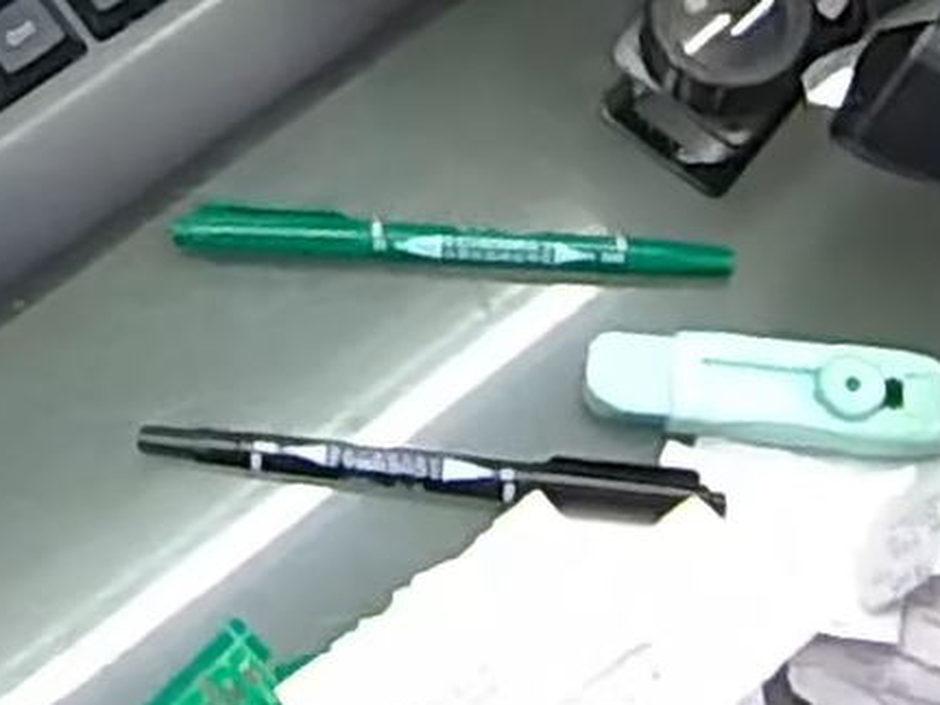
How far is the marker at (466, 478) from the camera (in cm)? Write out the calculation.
Edges: (136, 437), (725, 500)
Real span across the line of sight ≈ 14.2 cm
Apparent span = √((725 - 136)² + (500 - 437)²) = 592 px
Focal length ≈ 1580 px
Depth = focal length × real span / apparent span = 1580 × 14.2 / 592 = 37.9 cm
